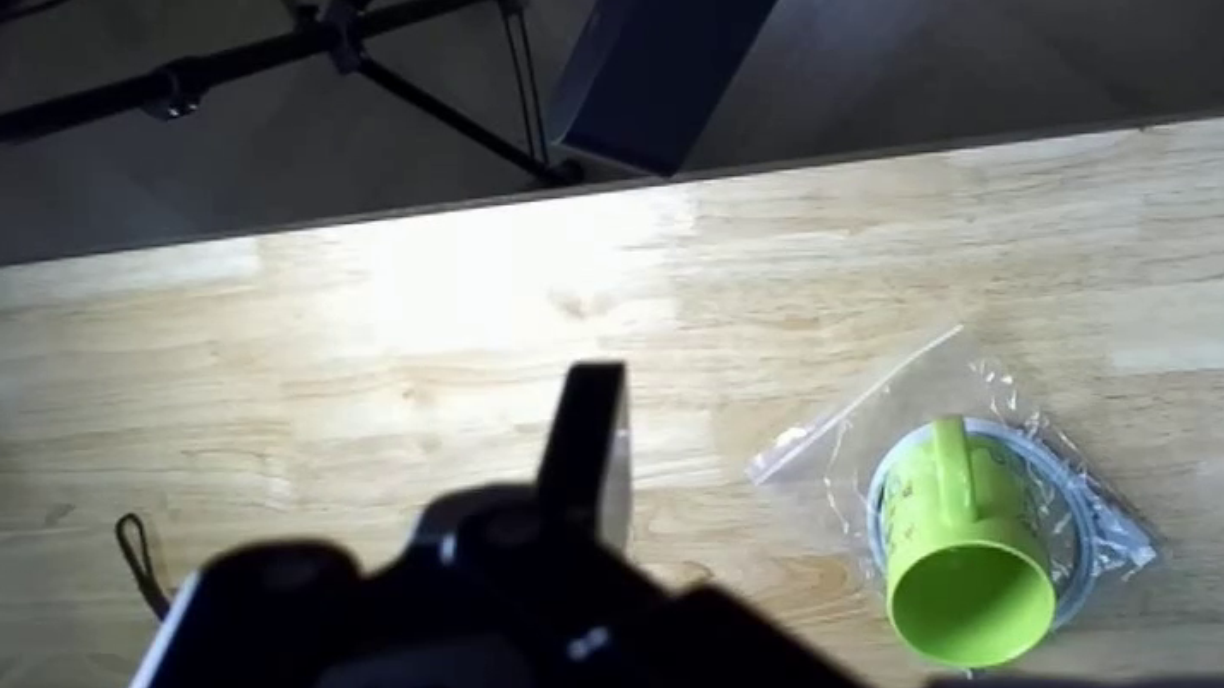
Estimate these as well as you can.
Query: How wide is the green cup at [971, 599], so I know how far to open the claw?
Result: About 7.7 cm
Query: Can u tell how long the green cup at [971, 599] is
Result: About 13.1 cm
